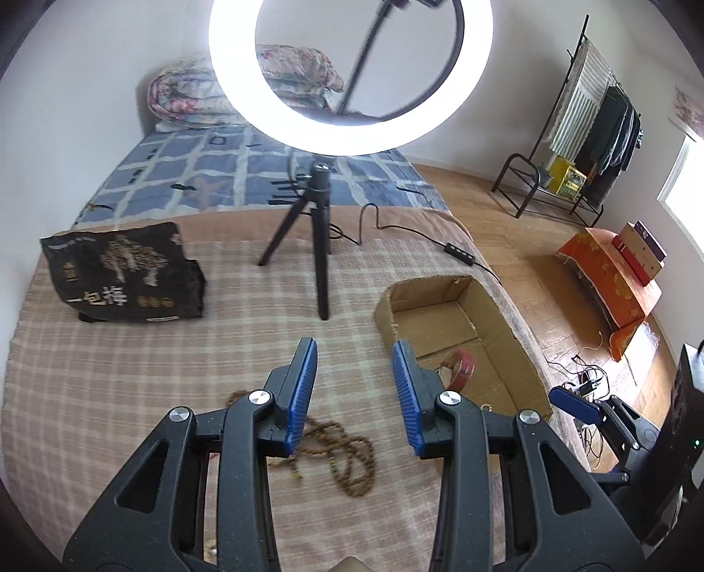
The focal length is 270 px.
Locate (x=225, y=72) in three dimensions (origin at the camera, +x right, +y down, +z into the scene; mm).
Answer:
(-92, -148, 138)

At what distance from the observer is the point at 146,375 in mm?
245

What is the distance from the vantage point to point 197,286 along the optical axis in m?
0.309

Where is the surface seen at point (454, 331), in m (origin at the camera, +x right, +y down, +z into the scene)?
(0.155, 0.082, 0.388)

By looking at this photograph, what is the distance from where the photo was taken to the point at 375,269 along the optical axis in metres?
0.454

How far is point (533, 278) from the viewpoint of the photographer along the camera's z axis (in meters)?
1.140

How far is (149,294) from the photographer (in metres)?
0.262

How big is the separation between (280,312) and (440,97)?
32.8cm

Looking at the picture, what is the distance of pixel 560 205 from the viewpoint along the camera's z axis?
2.122 m

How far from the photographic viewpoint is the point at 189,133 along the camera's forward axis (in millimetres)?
747

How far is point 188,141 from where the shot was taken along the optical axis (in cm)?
70.2

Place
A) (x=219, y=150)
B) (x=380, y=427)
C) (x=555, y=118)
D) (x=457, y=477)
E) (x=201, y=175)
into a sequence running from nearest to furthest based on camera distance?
(x=457, y=477) → (x=380, y=427) → (x=201, y=175) → (x=219, y=150) → (x=555, y=118)

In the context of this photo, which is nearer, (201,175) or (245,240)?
(245,240)

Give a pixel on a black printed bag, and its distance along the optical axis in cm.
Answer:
(127, 273), 24.0 cm

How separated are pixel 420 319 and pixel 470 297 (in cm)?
9.4

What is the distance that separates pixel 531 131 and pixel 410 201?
1.890 m

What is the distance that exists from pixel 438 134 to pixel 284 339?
176.0 cm

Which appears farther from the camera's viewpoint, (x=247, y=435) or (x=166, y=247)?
(x=166, y=247)
